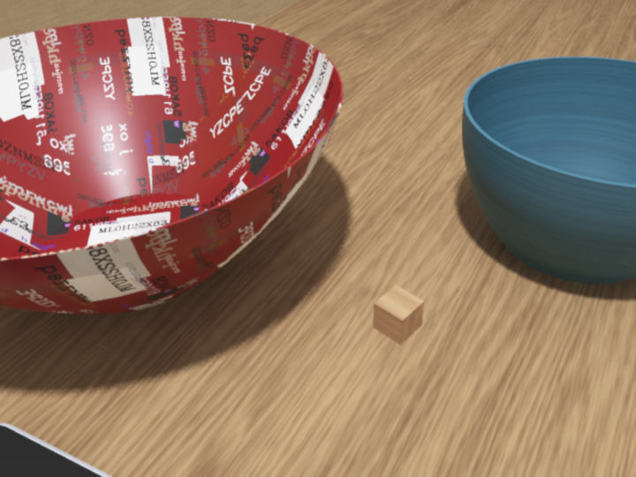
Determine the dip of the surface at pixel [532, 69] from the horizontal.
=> 88 deg
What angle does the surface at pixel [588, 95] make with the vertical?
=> 12 deg
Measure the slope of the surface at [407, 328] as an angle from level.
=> 90 deg
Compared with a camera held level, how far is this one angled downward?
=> 38 deg
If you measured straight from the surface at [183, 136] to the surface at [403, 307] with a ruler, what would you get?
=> 20.2 centimeters
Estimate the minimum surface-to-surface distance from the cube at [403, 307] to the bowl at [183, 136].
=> 6.2 centimeters
